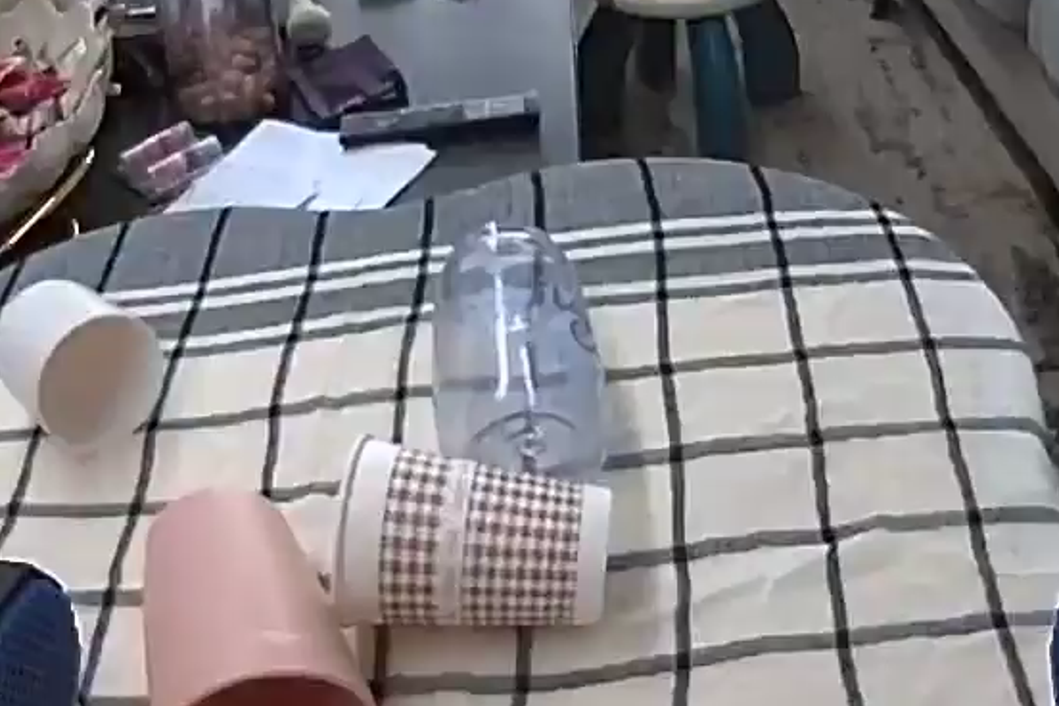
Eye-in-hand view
For the brown-checked paper cup seen at <434, 538> to end up at the white cup seen at <83, 365>, does it shift right or left? Left.
Based on the image, is the brown-checked paper cup seen at <434, 538> more than 3.1 centimeters across? Yes.
With the white cup seen at <83, 365> as the fixed target, is the brown-checked paper cup seen at <434, 538> moved down or up in the image? Up.
